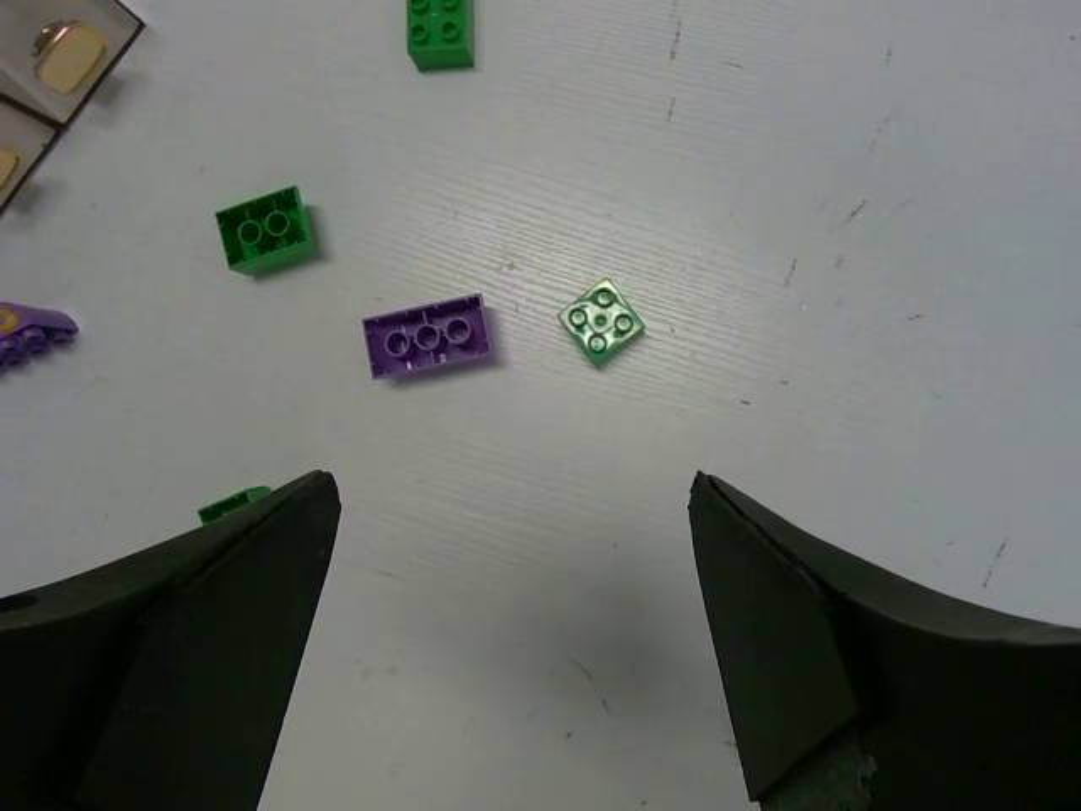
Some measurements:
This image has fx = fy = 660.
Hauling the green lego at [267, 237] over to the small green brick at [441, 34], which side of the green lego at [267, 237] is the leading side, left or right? Right
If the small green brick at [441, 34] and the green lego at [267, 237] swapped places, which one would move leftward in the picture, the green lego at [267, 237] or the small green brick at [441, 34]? The small green brick
